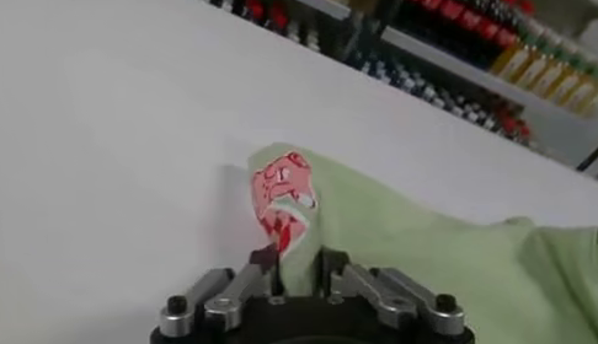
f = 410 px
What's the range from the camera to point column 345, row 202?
From where the picture was taken, point column 345, row 202 is about 33.6cm away.

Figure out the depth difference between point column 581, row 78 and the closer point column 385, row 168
Taking point column 385, row 168 as the reference, point column 581, row 78 is farther away by 99.7cm.

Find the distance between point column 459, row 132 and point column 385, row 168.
The actual distance between point column 459, row 132 and point column 385, row 168 is close to 21.5cm.

